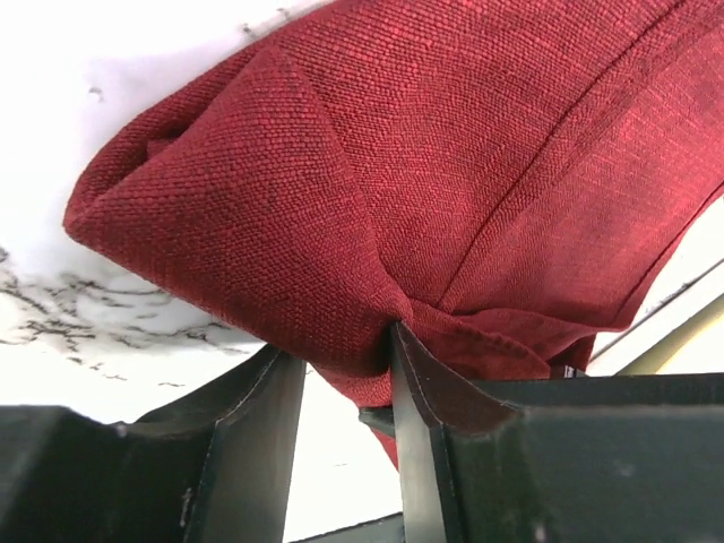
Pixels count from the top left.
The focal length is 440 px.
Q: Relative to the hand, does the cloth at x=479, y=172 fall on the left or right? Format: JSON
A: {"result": "right"}
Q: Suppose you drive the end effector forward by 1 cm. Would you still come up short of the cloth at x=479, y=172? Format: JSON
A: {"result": true}
